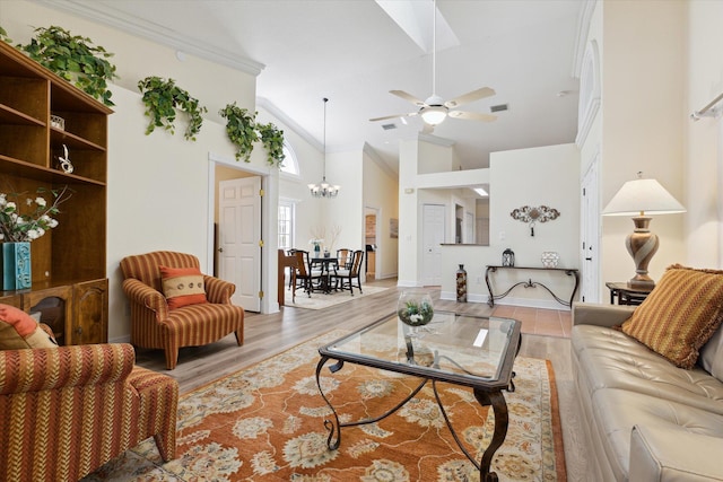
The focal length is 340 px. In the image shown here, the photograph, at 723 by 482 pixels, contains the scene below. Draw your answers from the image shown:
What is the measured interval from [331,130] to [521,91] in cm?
429

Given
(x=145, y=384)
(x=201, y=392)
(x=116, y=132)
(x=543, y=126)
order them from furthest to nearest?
(x=543, y=126) → (x=116, y=132) → (x=201, y=392) → (x=145, y=384)

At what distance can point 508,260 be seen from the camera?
5.82 meters

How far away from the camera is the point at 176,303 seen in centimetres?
317

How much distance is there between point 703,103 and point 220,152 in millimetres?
4741

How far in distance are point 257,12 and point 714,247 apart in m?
5.09

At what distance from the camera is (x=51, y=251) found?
9.43 ft

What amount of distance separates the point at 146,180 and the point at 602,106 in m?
4.59

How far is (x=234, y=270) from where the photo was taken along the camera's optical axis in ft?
16.9

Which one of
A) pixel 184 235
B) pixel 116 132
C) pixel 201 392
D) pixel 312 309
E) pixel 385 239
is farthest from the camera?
pixel 385 239

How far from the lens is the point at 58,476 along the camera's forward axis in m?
1.28

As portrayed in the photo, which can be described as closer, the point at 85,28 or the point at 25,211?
the point at 25,211

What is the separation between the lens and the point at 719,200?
2428 millimetres

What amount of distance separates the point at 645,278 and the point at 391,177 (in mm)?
8426

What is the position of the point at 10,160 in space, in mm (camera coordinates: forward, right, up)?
(2078, -2135, 488)

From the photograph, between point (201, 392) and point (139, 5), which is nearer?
point (201, 392)

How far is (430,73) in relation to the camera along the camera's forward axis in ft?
19.2

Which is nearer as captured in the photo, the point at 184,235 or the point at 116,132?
the point at 116,132

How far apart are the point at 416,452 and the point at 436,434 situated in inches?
8.3

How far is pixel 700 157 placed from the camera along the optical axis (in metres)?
2.67

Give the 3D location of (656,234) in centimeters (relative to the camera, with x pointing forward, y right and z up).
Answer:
(309, 267, 6)

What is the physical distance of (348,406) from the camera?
7.14ft

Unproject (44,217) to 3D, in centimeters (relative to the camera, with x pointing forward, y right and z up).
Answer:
(235, -218, 16)
